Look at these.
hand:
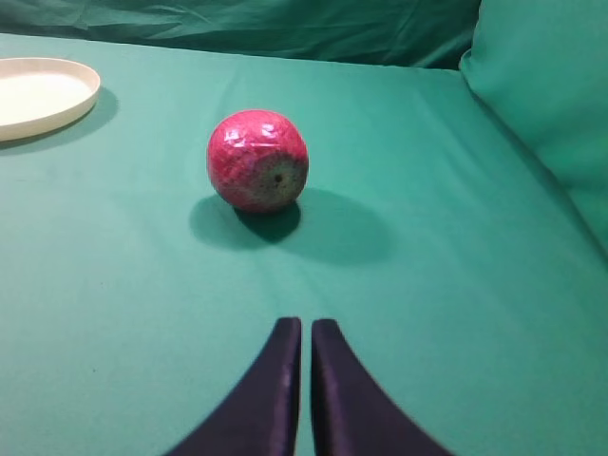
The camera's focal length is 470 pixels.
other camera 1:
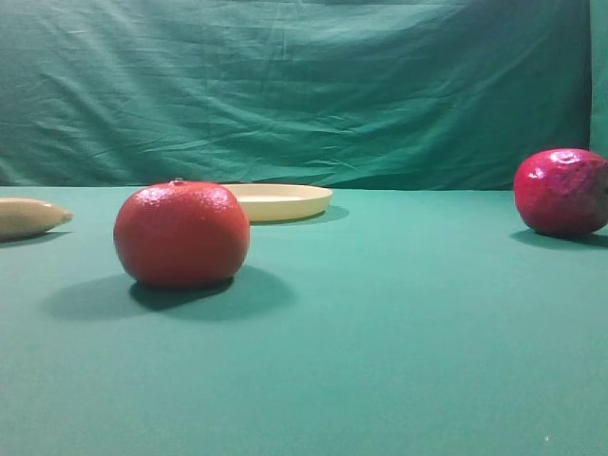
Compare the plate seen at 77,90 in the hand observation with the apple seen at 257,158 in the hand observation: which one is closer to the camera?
The apple
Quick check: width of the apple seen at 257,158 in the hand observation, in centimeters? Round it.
7 cm
